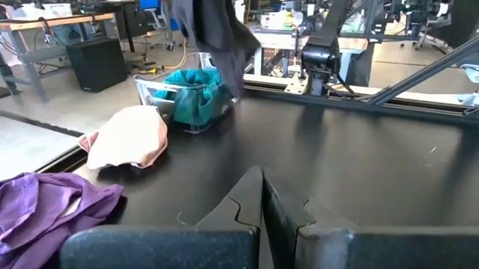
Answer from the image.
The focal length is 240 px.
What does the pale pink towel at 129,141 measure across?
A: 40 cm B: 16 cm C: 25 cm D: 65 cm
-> B
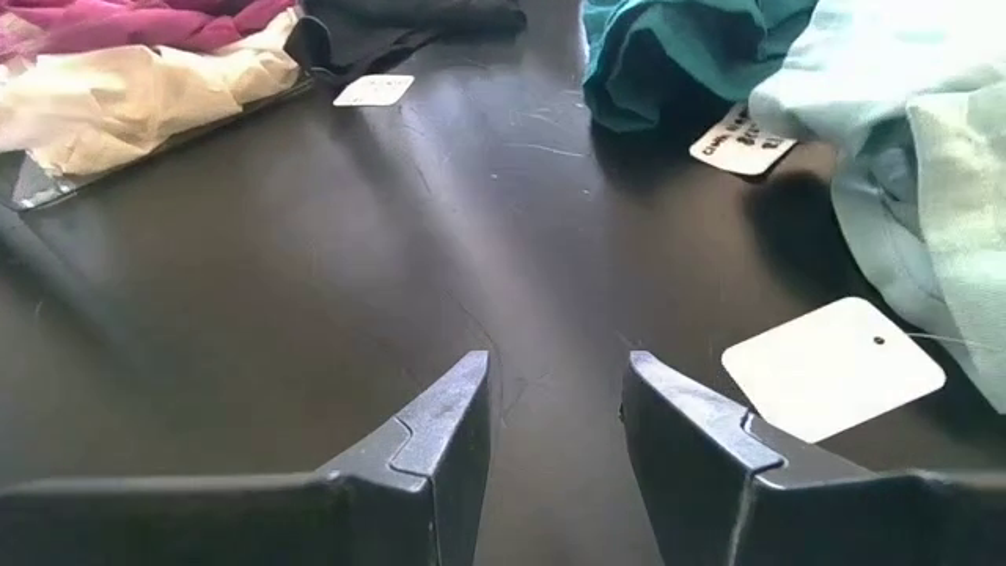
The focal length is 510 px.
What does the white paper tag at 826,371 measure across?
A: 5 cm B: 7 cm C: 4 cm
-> A
